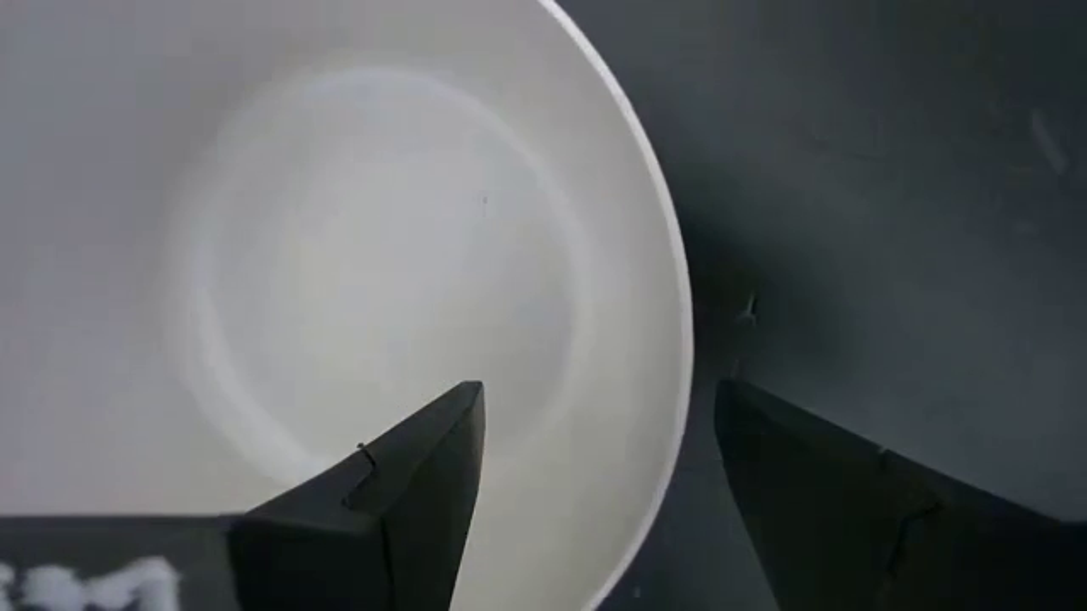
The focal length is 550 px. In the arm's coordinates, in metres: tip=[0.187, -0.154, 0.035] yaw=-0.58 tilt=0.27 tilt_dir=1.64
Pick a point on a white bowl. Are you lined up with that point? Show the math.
White bowl: at (337, 219)
Going straight down, the gripper lands at: (605, 370)
Error right in the image ~ -0.076 m
Error up in the image ~ 0.037 m
Image right, in the arm's axes = (cos(yaw), sin(yaw)) = (cos(-0.58), sin(-0.58)) = (0.836, -0.548)
Image up, in the arm's axes = (-sin(yaw), cos(yaw)) = (0.548, 0.836)
Move = error right * image right + error up * image up = -0.076 * (0.836, -0.548) + 0.037 * (0.548, 0.836) = (-0.043, 0.073) m
Goal = tip + move = (0.187, -0.154) + (-0.043, 0.073) = (0.144, -0.081) m
Distance to move = sqrt((-0.043)**2 + 0.073**2) = 0.085 m
Lined up (within 0.02 m)? 0.085 >= 0.02, so no
